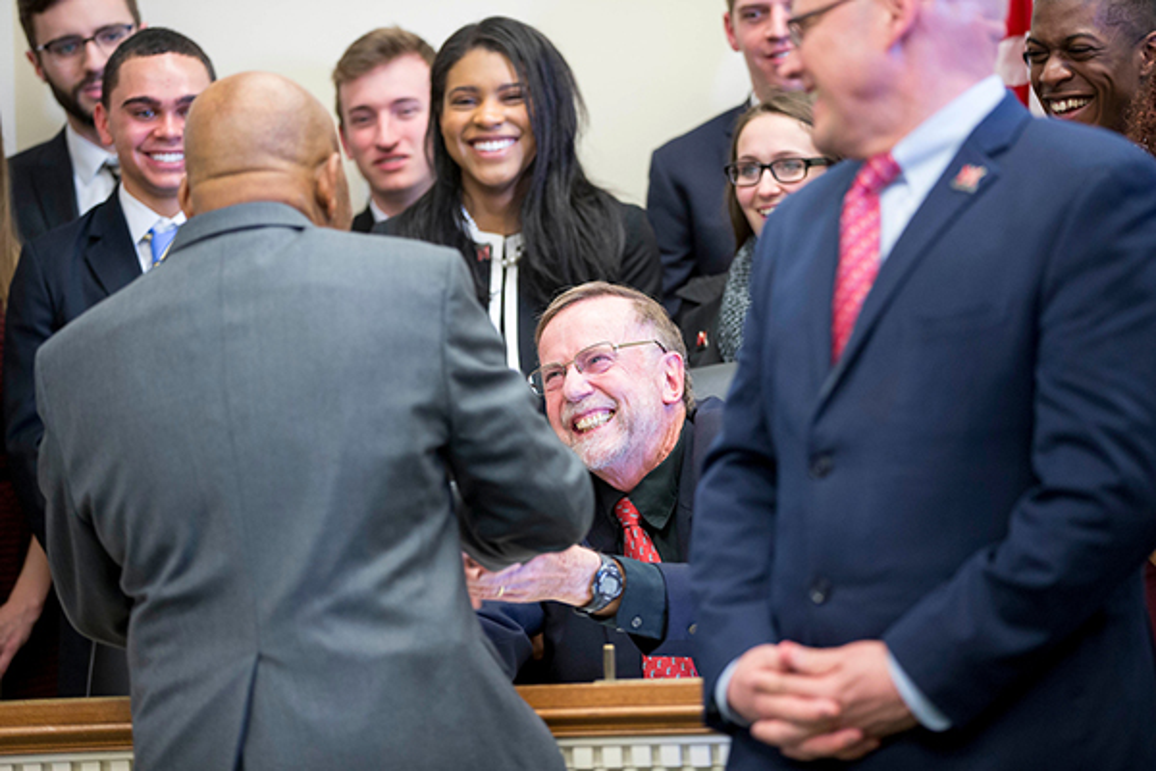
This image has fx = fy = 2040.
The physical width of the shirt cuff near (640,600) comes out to 0.08 m.
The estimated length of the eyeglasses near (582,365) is 0.16 m.
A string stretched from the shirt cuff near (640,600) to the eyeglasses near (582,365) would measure 0.40 m.
